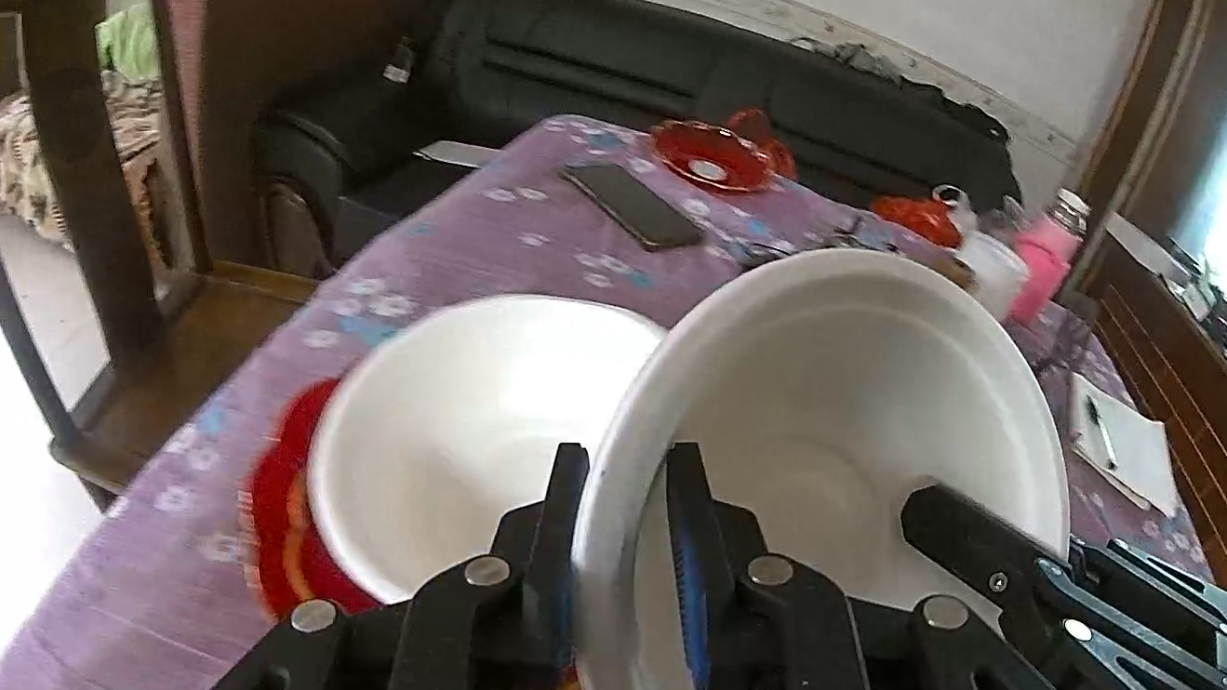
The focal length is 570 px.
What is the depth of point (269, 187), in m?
1.199
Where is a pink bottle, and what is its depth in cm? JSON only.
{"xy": [1046, 248], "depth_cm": 58.7}
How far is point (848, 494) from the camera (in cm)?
14.5
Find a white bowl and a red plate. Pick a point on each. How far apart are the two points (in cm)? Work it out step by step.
White bowl: at (834, 382), depth ≈ 13.6 cm
Red plate: at (711, 155), depth ≈ 74.8 cm
Gap across the image ≈ 23.5 cm
Depth gap = 74.8 − 13.6 = 61.2 cm
Distance = √(gap across the image² + depth gap²) = √(23.5² + 61.2²) = 65.6 cm
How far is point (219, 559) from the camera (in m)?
0.193
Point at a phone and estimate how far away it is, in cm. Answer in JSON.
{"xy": [643, 215], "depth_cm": 56.9}
